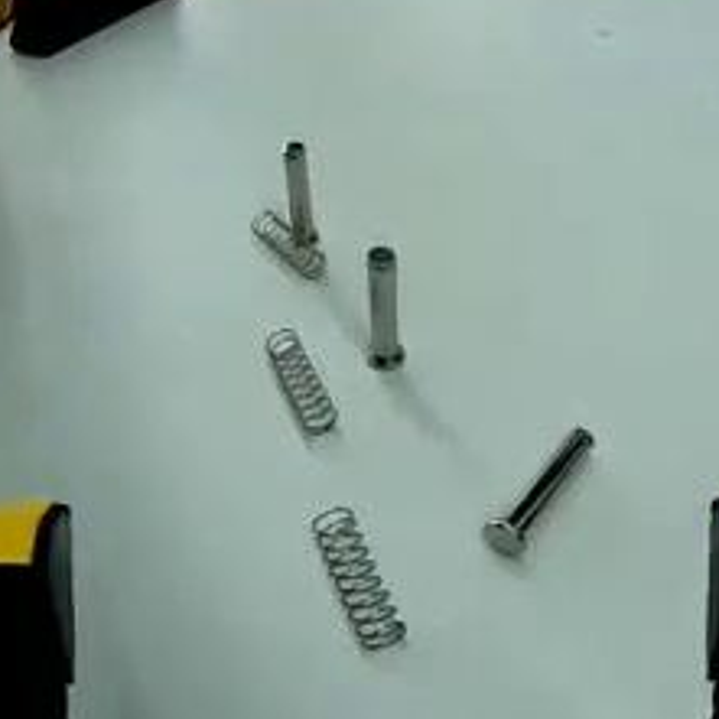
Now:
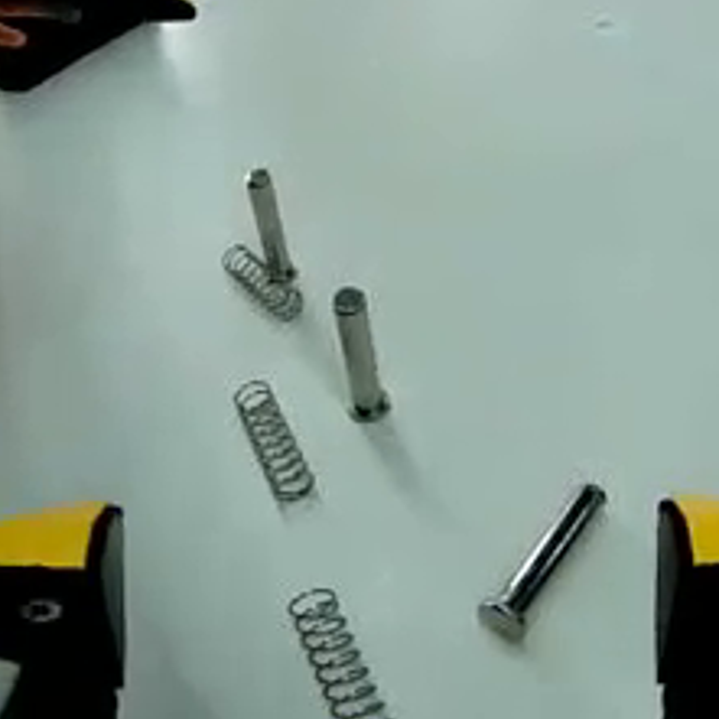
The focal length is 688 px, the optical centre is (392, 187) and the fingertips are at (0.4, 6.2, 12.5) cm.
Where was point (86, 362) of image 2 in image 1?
[119, 308]
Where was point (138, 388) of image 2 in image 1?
[170, 333]
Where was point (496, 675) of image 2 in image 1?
[498, 587]
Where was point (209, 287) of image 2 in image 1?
[239, 246]
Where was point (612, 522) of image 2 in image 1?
[600, 462]
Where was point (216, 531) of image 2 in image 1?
[243, 461]
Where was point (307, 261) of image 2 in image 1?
[330, 228]
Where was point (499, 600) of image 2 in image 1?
[501, 519]
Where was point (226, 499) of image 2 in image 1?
[253, 432]
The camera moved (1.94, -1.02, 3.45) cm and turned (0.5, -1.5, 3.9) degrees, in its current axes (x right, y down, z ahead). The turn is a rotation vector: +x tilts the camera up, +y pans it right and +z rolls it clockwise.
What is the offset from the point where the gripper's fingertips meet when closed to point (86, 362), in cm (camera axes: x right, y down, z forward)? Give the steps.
Same point in image 1: (119, 308)
Lens distortion: too large to triangulate
Estimated depth ≈ 29.4 cm
Right of the camera ≈ -14.4 cm
Down from the camera ≈ 8.2 cm
Offset = (right, down, depth) − fingertips = (-14.4, 8.2, 29.4) − (0.4, 6.2, 12.5) = (-14.8, 2.0, 16.9) cm
Between the fingers? no
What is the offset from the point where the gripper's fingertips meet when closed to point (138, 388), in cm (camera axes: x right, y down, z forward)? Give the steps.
Same point in image 1: (170, 333)
Lens distortion: too large to triangulate
Estimated depth ≈ 27.8 cm
Right of the camera ≈ -11.1 cm
Down from the camera ≈ 8.8 cm
Offset = (right, down, depth) − fingertips = (-11.1, 8.8, 27.8) − (0.4, 6.2, 12.5) = (-11.5, 2.6, 15.3) cm
Between the fingers? no
